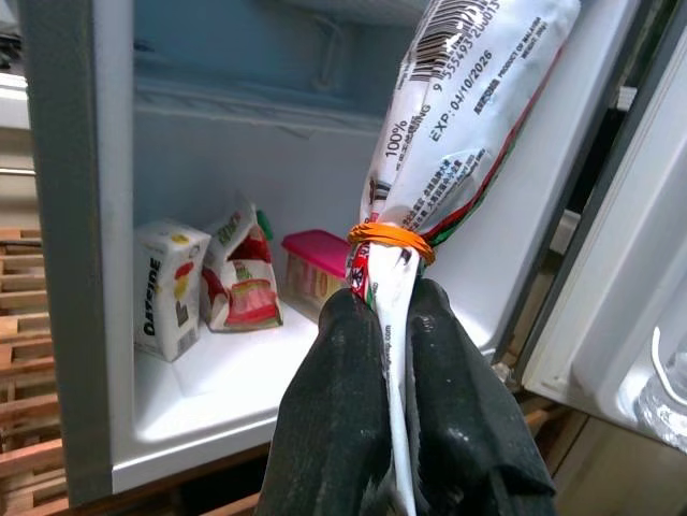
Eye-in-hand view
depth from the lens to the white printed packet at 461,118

9.0 cm

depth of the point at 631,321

32.8 cm

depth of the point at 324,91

58.4 cm

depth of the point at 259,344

37.8 cm

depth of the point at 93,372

23.1 cm

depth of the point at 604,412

35.0 cm

